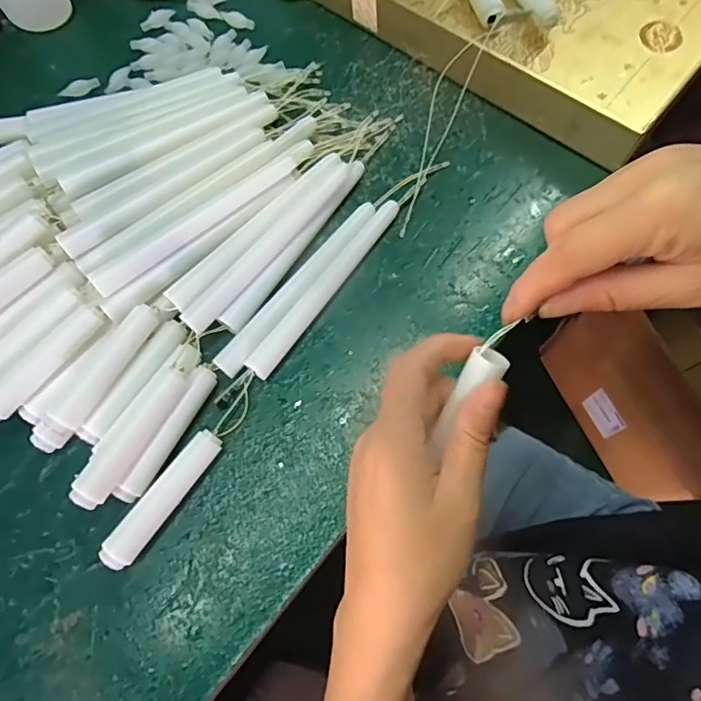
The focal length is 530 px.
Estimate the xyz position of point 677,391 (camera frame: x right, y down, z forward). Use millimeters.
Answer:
(446, 55, 716)

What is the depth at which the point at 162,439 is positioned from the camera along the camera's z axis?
12.59 inches

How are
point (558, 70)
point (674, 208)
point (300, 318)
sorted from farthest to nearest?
1. point (558, 70)
2. point (300, 318)
3. point (674, 208)

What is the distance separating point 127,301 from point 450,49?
0.29m

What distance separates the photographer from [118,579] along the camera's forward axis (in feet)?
1.01

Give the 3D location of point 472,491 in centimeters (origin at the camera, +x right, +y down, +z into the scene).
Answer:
(5.1, 5.9, 22.1)

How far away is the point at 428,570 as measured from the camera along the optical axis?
0.699ft

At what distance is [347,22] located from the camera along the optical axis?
16.71 inches

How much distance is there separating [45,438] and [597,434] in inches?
38.46

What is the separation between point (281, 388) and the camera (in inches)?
13.31

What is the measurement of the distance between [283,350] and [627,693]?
25.2 cm

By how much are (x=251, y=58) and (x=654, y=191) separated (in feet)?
1.11

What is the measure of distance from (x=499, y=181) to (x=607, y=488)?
321 millimetres

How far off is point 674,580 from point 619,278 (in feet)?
0.48

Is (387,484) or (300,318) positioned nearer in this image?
(387,484)

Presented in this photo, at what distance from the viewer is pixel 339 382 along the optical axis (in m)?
0.34

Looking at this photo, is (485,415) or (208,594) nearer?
(485,415)

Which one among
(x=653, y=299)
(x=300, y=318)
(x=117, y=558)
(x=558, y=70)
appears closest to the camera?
(x=653, y=299)

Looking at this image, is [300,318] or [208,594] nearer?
[208,594]

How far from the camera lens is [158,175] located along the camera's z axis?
351 millimetres

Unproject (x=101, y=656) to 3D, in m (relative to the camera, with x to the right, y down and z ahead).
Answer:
(-0.142, 0.174, 0.302)

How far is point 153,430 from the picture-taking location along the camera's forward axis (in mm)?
316

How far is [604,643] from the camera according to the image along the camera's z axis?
0.28m
